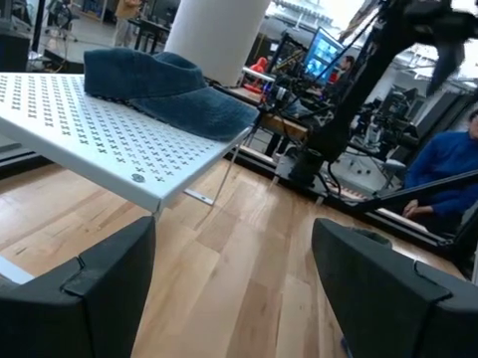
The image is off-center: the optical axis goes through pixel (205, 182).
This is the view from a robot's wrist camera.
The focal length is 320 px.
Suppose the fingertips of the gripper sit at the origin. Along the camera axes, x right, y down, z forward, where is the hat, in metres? (-0.064, -0.134, 0.254)
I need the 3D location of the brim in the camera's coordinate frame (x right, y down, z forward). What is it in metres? (-0.001, -0.080, 0.372)
